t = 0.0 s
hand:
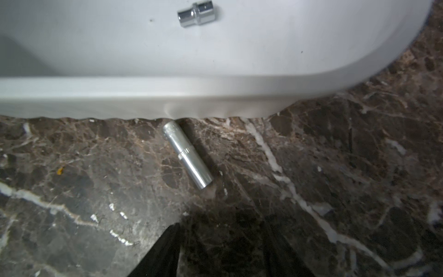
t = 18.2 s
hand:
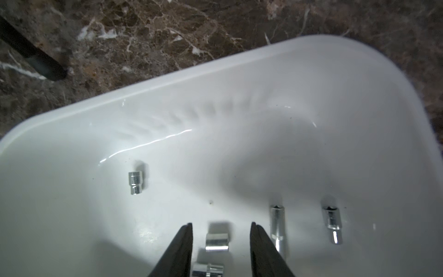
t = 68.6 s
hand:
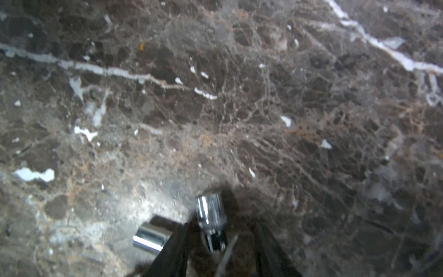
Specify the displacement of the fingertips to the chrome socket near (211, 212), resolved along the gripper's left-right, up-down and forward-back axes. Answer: 0.6 cm to the left, 1.3 cm up and 0.1 cm forward from the fingertips.
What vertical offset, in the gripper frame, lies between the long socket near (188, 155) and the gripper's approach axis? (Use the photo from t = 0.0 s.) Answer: Shift 3.5 cm up to line up.
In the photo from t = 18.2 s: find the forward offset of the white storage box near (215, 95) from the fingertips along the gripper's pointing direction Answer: I'd say 4.9 cm.
